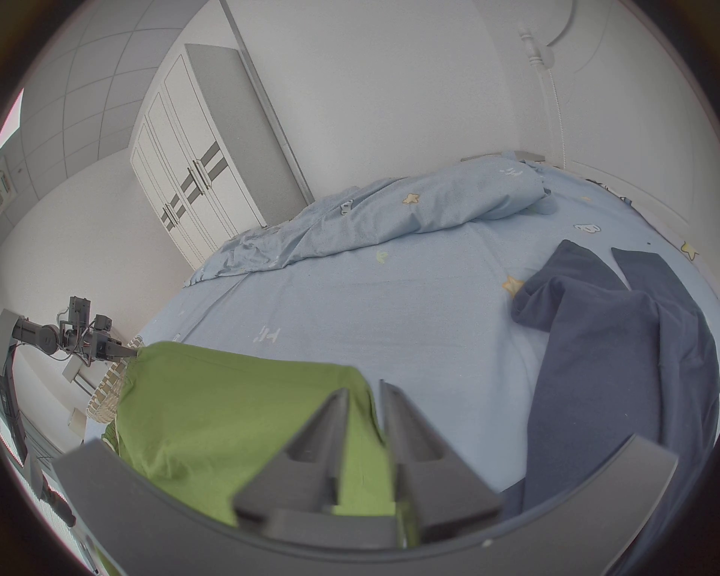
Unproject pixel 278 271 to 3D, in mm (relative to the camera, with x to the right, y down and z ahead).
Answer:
(-206, -42, 469)

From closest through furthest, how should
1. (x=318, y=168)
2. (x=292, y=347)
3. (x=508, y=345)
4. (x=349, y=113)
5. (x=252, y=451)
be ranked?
(x=252, y=451)
(x=508, y=345)
(x=292, y=347)
(x=349, y=113)
(x=318, y=168)

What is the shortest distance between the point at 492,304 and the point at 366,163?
1.35 meters

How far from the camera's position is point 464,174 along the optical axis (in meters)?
0.35

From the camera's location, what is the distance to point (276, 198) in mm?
1224

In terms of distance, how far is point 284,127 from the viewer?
45.14 inches

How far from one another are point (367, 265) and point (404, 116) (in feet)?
3.95

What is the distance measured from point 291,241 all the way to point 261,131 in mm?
1286

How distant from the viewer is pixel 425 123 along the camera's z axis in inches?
36.22

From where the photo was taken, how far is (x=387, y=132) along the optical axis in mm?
1026

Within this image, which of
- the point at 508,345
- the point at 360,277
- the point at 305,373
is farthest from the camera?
the point at 360,277

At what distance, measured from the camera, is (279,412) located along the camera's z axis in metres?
0.14

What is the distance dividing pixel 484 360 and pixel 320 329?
186 millimetres

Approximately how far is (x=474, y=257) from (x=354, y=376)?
219 millimetres

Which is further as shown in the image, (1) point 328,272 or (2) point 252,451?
(1) point 328,272

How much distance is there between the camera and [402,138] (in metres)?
1.02

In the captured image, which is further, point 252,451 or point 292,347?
point 292,347

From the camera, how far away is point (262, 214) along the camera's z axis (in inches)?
43.96

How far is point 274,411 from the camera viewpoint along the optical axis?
14.0cm

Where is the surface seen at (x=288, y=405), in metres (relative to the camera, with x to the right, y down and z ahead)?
(-0.059, 0.098, 0.142)

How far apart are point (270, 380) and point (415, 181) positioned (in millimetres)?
479

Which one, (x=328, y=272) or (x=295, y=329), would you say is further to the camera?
(x=328, y=272)

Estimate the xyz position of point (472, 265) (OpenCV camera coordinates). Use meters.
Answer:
(0.148, -0.030, 0.231)
